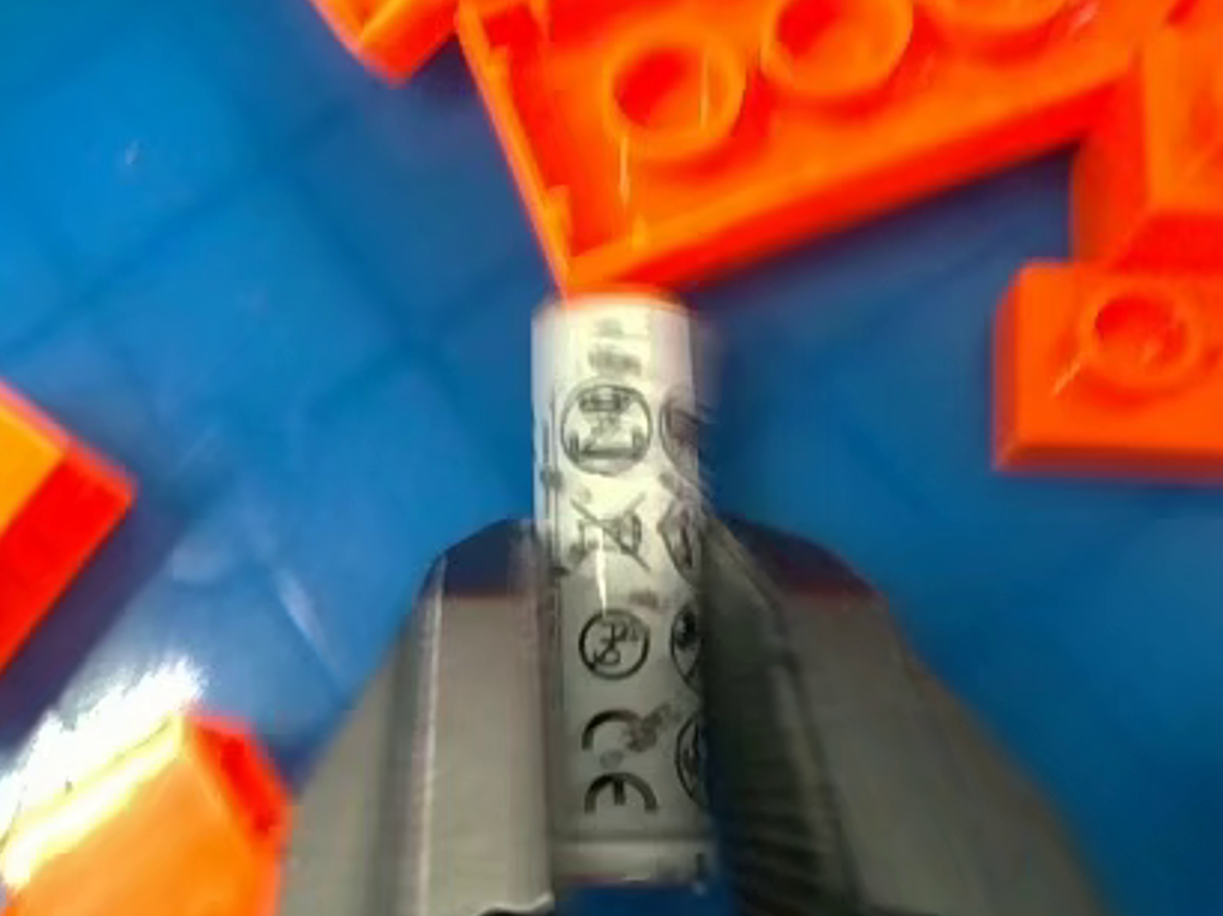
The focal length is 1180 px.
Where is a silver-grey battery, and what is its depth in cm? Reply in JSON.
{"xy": [615, 565], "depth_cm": 9.1}
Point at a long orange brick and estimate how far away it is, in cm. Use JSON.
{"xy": [863, 40], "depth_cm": 10.5}
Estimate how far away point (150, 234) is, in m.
0.126
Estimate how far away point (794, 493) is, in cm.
10.7
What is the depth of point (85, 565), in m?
0.116
